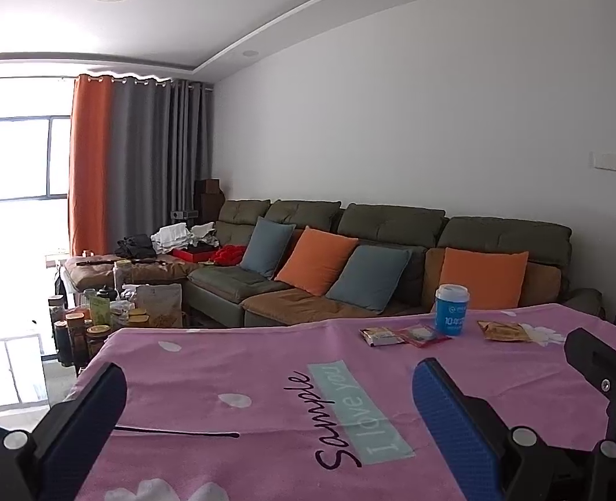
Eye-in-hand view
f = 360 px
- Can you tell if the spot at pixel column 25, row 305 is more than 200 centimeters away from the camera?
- Yes
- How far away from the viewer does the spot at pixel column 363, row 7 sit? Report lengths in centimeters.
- It's roughly 214.8 centimeters from the lens.
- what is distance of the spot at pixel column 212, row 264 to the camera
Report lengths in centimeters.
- 262.2 centimeters, roughly.
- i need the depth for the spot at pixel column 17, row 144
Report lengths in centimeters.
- Looks like 321.0 centimeters.
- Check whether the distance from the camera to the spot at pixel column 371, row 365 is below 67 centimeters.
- Yes
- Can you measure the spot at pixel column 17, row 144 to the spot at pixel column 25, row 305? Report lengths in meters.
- I'd say 2.238 meters.
